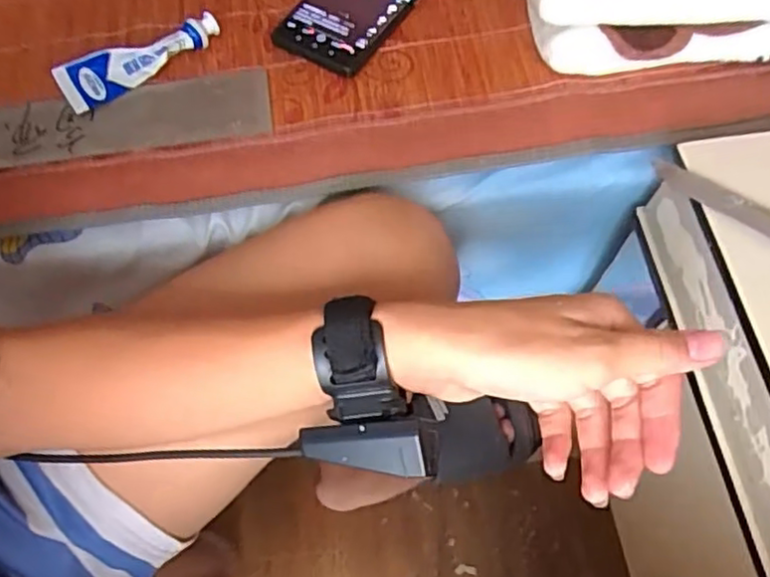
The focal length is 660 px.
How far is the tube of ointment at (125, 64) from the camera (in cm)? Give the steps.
Edge pixels: (61, 93), (220, 30)
Actual size ≈ 12.9 cm
Apparent size = √((220 - 61)² + (93 - 30)²) = 171 px
Depth = focal length × actual size / apparent size = 660 × 12.9 / 171 = 49.8 cm
